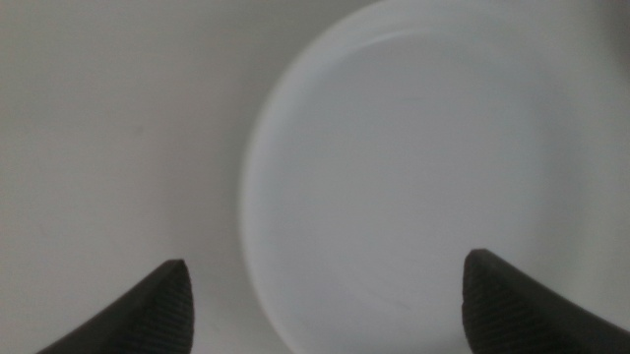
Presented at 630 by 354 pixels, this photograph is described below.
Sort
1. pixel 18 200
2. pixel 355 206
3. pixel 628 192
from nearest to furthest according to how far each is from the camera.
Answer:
1. pixel 18 200
2. pixel 355 206
3. pixel 628 192

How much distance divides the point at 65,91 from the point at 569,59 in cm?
26.4

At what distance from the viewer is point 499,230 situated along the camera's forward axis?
0.240m

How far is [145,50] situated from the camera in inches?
7.65

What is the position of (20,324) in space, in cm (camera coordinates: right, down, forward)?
(-11.6, 5.8, 17.5)

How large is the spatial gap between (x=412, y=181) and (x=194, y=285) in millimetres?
116

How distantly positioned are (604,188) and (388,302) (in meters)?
0.153

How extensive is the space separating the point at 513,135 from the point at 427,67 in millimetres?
63

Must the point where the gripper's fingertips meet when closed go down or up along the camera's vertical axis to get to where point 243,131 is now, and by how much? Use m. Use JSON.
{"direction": "up", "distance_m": 0.052}

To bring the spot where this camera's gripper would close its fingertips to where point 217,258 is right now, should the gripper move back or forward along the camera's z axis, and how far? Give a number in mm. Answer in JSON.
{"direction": "forward", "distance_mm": 79}

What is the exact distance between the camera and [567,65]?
10.23 inches

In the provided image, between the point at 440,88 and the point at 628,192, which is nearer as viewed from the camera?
the point at 440,88

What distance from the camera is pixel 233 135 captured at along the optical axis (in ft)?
0.660

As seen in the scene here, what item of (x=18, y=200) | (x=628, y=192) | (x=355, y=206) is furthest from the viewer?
(x=628, y=192)

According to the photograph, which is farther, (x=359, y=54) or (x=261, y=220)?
(x=359, y=54)

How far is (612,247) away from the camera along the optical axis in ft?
0.863

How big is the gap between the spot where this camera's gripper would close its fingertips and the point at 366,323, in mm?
102

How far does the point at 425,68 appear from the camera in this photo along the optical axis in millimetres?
235

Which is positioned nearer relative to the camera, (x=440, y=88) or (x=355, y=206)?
(x=355, y=206)

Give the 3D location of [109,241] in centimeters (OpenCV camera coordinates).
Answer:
(-8.5, 2.7, 18.7)

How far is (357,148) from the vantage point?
0.217 metres

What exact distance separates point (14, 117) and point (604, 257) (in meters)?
0.308

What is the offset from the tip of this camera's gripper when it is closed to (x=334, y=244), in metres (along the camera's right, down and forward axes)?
(0.005, 0.001, 0.091)

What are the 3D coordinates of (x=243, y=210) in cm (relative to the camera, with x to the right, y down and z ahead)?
(-3.2, 1.5, 20.1)

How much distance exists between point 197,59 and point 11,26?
7.3 centimetres

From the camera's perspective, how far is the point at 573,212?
25.7 cm

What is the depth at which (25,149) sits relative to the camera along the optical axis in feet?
0.586
